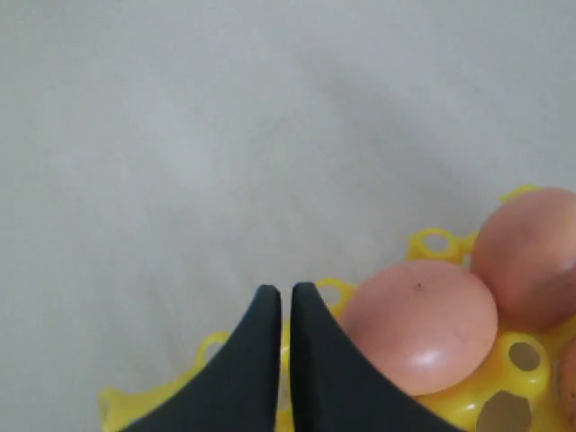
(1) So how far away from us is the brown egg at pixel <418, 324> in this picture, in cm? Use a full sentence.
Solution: From the lens, the brown egg at pixel <418, 324> is about 13.3 cm away.
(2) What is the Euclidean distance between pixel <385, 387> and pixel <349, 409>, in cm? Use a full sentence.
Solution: A straight line from pixel <385, 387> to pixel <349, 409> would be 1.0 cm long.
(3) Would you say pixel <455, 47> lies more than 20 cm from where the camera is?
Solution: yes
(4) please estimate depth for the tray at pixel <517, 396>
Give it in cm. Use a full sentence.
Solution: The camera is separated from the tray at pixel <517, 396> by 14.0 cm.
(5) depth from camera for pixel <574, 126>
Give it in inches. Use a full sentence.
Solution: The camera sees pixel <574, 126> at a depth of 9.9 in.
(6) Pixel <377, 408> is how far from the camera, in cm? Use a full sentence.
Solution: From where the picture was taken, pixel <377, 408> is about 6.6 cm away.
